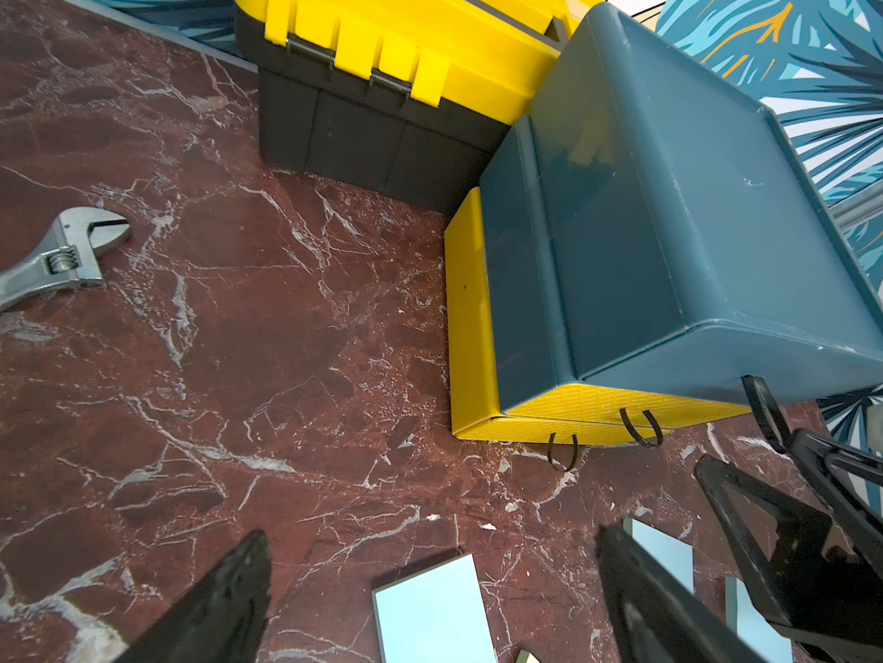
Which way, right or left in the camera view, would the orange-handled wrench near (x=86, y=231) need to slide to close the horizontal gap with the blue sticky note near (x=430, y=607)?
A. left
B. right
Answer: B.
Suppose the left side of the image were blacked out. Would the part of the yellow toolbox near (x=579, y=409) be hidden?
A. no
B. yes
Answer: A.
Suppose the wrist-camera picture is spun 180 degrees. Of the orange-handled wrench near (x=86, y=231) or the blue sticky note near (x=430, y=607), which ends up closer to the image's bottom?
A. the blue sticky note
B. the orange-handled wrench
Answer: B.
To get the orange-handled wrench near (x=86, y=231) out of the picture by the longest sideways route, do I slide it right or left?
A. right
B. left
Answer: A.
